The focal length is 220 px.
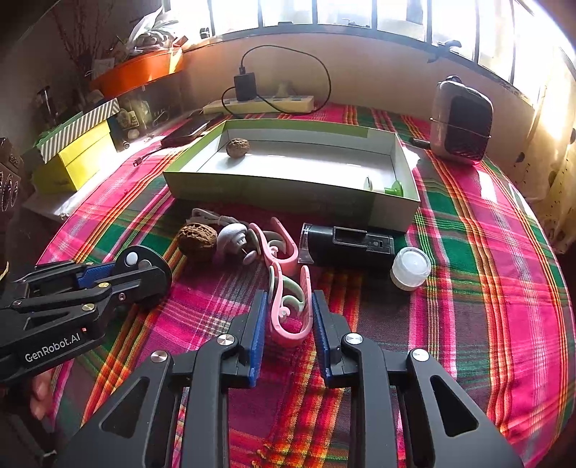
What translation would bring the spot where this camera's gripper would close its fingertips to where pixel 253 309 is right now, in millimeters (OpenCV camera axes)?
(-16, -4, -29)

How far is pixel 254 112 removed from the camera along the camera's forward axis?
0.42 meters

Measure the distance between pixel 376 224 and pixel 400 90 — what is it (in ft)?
1.51

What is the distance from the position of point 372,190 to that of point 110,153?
1.733 feet

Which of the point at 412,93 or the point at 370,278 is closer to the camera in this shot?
the point at 370,278

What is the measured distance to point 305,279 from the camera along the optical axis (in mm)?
124

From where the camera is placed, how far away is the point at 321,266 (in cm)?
15.5

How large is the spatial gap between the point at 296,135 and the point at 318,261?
20.5 centimetres

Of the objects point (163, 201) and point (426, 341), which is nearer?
point (426, 341)

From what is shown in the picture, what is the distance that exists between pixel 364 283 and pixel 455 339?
0.266 feet

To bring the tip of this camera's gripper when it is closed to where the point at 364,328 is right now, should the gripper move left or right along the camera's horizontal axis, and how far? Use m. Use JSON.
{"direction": "right", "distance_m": 0.047}

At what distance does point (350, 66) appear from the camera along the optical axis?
1.274ft

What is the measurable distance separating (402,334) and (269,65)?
0.60 meters

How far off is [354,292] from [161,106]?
0.63 metres

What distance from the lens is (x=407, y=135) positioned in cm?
33.5

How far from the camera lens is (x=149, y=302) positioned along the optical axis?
0.13 meters

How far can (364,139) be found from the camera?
25.3cm

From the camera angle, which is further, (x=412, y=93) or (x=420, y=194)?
(x=412, y=93)

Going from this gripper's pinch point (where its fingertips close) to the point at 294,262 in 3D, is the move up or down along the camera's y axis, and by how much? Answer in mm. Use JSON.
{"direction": "up", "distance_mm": 24}

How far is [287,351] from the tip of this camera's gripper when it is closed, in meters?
0.03

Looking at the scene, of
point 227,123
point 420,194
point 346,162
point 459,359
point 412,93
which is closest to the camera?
point 459,359

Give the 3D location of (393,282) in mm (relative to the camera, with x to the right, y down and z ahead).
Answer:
(75, 28, 141)

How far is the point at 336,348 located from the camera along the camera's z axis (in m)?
0.07

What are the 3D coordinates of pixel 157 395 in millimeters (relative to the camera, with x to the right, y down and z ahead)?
(-39, 46, 46)

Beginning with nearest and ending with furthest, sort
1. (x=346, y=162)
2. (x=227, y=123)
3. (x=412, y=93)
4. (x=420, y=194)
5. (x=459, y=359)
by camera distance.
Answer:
(x=459, y=359), (x=420, y=194), (x=346, y=162), (x=227, y=123), (x=412, y=93)

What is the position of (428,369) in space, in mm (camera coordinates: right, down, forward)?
(49, 44, 55)

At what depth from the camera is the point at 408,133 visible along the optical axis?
0.34 m
